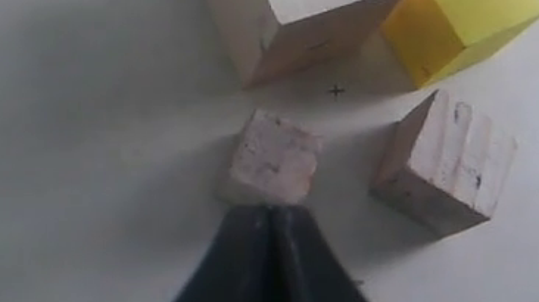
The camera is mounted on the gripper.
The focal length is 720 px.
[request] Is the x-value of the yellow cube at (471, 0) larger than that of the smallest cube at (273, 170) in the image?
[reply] Yes
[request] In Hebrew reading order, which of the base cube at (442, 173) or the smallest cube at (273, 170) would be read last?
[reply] The smallest cube
